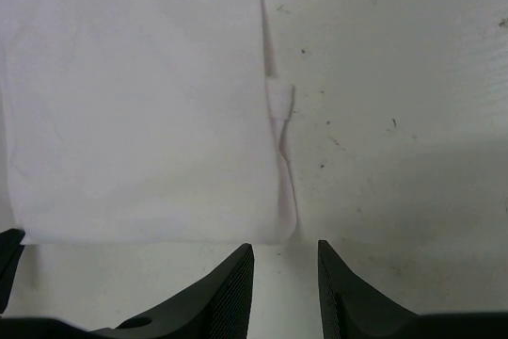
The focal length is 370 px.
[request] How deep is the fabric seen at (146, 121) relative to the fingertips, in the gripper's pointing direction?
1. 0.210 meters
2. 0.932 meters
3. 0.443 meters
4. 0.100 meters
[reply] 4
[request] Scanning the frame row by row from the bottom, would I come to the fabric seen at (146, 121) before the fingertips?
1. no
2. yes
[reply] 1
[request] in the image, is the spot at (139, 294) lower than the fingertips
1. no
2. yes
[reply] 2
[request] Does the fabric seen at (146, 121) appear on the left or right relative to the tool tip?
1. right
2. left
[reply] 2
